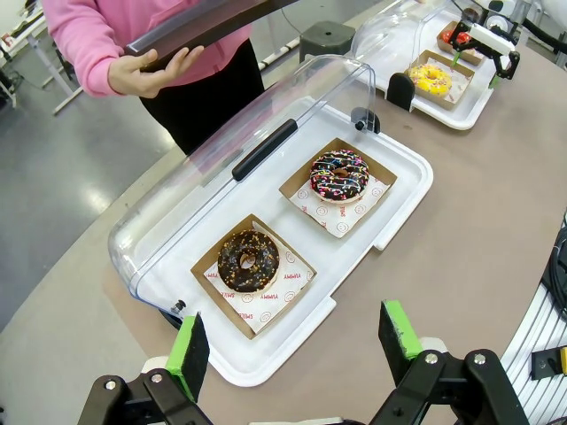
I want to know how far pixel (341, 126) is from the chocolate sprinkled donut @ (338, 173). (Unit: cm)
12.3
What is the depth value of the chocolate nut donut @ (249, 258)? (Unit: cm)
46.2
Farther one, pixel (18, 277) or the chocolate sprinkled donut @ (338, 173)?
pixel (18, 277)
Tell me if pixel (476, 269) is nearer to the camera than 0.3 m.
No.
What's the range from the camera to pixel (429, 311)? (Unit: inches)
16.4
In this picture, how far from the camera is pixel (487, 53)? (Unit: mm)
468
